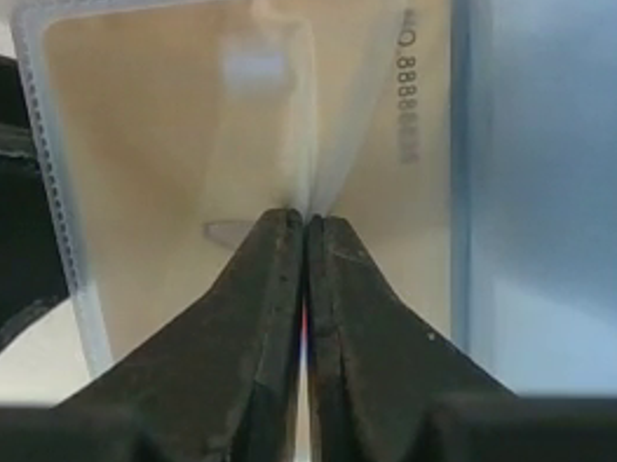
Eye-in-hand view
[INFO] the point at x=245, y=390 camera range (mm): 83
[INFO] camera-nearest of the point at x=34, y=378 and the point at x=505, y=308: point at x=505, y=308
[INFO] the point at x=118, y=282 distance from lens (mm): 150
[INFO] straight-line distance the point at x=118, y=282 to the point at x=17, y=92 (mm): 41
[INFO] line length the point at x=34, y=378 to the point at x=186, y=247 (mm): 136
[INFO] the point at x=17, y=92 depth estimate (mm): 168
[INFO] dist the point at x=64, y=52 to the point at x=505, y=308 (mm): 81
